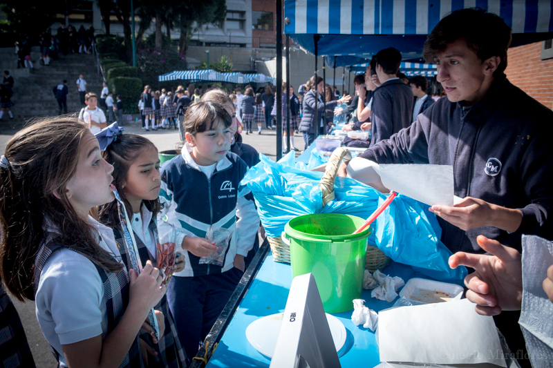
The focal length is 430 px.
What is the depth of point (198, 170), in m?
1.61
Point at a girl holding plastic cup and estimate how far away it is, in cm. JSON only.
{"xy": [142, 226], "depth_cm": 134.7}
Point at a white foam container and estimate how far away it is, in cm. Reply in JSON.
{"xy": [428, 291], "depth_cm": 119.4}
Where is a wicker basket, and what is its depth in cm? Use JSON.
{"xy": [328, 197], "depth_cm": 133.3}
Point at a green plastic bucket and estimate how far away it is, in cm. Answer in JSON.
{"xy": [330, 255], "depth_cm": 107.2}
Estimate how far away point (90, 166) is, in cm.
101.7
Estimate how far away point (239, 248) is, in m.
1.71
